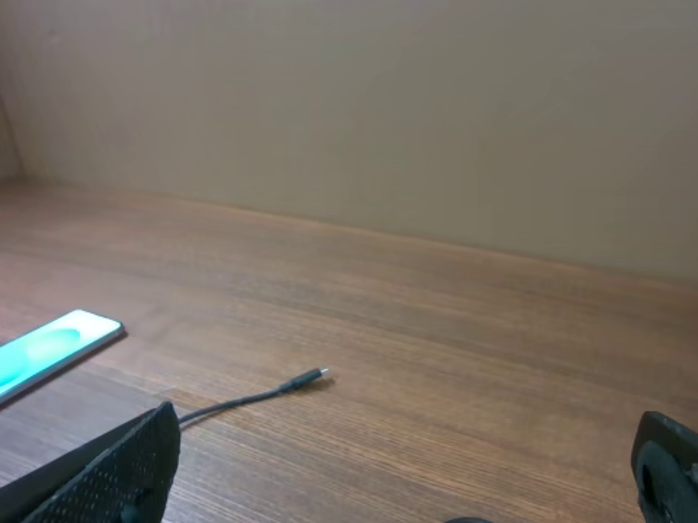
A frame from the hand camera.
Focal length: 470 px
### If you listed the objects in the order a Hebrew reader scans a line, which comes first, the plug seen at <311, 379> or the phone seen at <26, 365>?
the plug

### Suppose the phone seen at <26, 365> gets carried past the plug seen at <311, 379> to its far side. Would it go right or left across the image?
right

